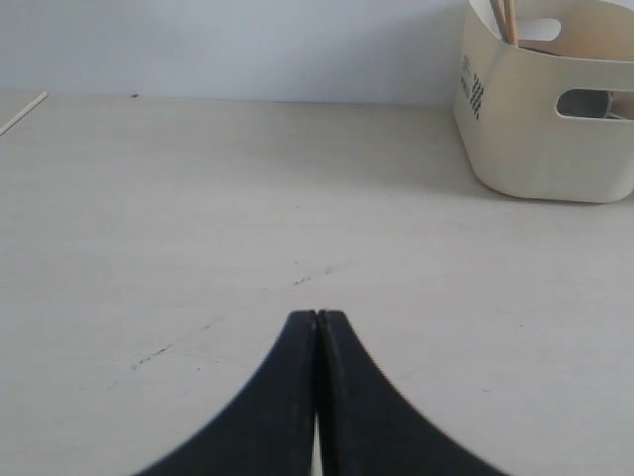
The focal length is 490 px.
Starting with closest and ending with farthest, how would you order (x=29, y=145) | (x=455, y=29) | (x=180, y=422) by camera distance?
(x=180, y=422) < (x=29, y=145) < (x=455, y=29)

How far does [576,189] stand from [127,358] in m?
0.410

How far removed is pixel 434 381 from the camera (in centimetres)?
30.5

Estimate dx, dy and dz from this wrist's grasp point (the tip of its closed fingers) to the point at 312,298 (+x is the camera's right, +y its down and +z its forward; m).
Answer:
(-0.004, 0.030, 0.240)

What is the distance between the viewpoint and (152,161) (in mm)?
520

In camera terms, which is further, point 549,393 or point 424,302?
point 424,302

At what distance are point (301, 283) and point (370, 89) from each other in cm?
36.2

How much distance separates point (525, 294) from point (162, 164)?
36.8 centimetres

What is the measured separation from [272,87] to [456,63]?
0.238 metres

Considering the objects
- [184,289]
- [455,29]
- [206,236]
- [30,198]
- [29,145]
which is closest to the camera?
[184,289]

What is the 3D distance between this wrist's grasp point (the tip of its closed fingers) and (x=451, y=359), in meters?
0.226

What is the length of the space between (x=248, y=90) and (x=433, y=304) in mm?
414

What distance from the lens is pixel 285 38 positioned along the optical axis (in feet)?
1.997

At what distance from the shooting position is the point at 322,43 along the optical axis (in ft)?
2.009

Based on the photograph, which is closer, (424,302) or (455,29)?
(424,302)

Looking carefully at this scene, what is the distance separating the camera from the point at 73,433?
27.4cm

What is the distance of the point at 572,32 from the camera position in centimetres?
59.1

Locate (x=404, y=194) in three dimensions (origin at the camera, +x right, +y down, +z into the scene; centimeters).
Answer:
(8.8, -2.1, 47.9)

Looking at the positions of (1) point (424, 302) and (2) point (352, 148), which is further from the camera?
(2) point (352, 148)

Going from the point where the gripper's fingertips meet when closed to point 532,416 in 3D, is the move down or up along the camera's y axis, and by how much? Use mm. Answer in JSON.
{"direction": "down", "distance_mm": 86}

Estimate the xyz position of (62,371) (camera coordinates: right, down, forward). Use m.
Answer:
(-0.157, 0.097, 0.307)

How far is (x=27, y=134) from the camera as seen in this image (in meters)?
0.561

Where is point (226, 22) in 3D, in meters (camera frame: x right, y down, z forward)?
(-0.108, -0.236, 0.598)

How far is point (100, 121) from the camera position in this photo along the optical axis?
1.950 feet

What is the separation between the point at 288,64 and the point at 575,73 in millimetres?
349

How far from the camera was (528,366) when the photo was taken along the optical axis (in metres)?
0.317

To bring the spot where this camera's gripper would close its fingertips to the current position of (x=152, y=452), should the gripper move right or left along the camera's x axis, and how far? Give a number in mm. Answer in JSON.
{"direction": "left", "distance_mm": 90}
